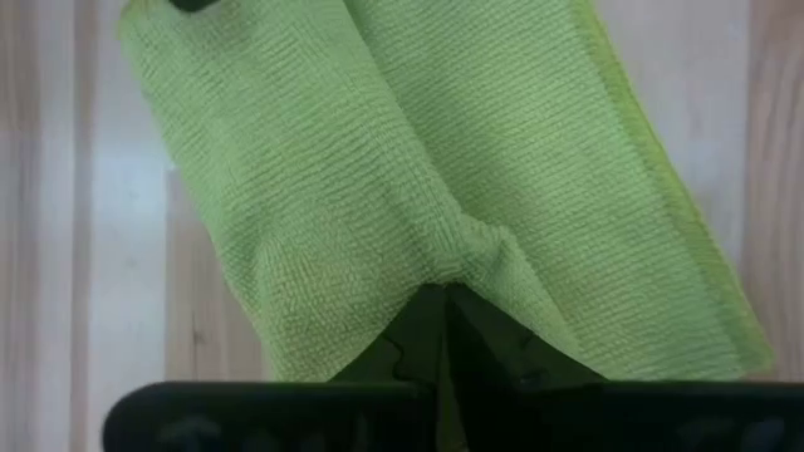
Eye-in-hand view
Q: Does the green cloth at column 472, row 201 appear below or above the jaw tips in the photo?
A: Above.
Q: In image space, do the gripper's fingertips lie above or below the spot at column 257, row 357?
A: Above.
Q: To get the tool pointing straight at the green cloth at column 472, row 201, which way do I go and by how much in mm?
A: Right by 9mm, up by 22mm.
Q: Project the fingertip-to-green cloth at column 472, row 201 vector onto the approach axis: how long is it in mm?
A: Approx. 16mm.
